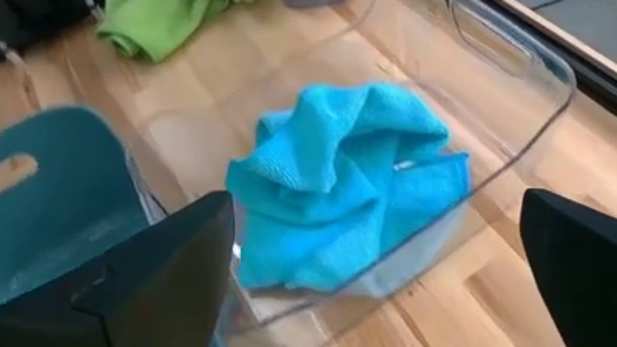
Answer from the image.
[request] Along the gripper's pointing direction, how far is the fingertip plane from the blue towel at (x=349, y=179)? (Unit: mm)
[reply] roughly 222 mm
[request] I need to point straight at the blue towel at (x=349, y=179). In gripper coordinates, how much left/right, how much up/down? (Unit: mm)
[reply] 2 mm left and 105 mm down
